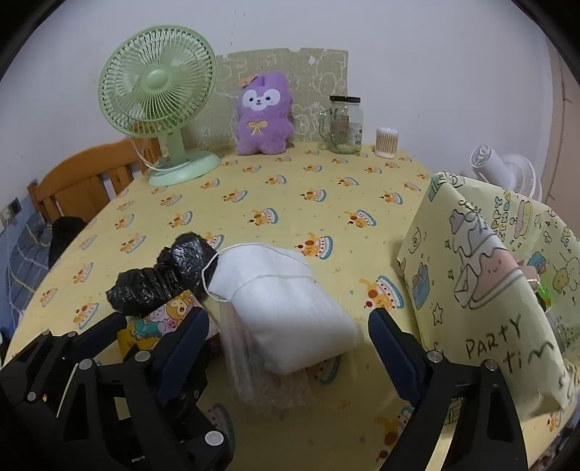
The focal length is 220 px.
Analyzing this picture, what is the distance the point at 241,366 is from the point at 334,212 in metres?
0.213

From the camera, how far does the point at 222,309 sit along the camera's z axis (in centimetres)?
12.4

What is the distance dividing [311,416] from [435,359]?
0.267ft

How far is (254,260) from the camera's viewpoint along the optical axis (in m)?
0.135

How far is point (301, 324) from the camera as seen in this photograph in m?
0.112

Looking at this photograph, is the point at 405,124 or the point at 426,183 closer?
the point at 426,183

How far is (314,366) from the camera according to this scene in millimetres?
130

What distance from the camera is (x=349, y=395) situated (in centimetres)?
11.2

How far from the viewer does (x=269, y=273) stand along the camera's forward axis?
0.130 m

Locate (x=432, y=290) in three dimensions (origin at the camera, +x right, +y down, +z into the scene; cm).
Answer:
(9.1, 2.6, 11.8)

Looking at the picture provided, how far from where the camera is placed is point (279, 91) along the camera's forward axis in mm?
422

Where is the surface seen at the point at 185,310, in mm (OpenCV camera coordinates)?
(-68, 40, 133)

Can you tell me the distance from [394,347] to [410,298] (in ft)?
0.323

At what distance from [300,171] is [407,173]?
0.714ft

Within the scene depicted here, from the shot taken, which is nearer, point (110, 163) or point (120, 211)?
point (120, 211)

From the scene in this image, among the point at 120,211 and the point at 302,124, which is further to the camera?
the point at 302,124

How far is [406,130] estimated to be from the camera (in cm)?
52.2
